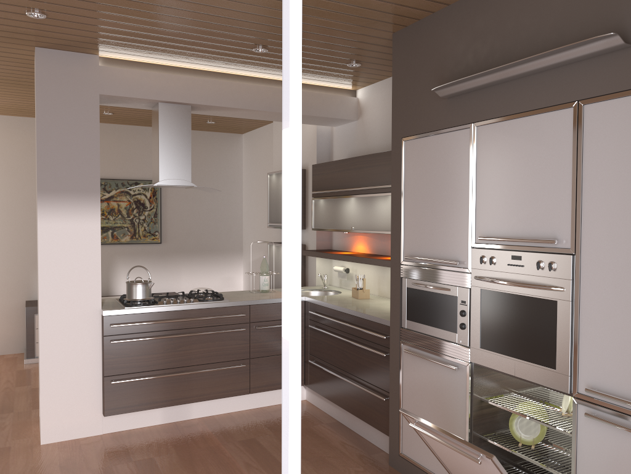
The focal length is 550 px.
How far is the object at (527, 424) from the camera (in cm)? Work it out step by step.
Edge pixels: (508, 421), (546, 434)
True span: about 19.8 cm
Span in the image = sqrt((546 - 508)^2 + (434 - 421)^2) = 40 px
Depth = focal length * true span / span in the image = 550 * 19.8 / 40 = 272.2 cm
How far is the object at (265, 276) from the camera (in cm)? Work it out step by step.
Edge pixels: (264, 255), (265, 292)
True span: about 32.1 cm
Span in the image = sqrt((265 - 264)^2 + (292 - 255)^2) = 37 px
Depth = focal length * true span / span in the image = 550 * 32.1 / 37 = 477.2 cm
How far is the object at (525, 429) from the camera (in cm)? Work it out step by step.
Edge pixels: (508, 421), (545, 434)
True span: about 19.7 cm
Span in the image = sqrt((545 - 508)^2 + (434 - 421)^2) = 39 px
Depth = focal length * true span / span in the image = 550 * 19.7 / 39 = 277.8 cm
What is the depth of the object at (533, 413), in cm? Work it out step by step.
Edge pixels: (516, 407), (548, 417)
True span: about 17.6 cm
Span in the image = sqrt((548 - 516)^2 + (417 - 407)^2) = 34 px
Depth = focal length * true span / span in the image = 550 * 17.6 / 34 = 284.7 cm
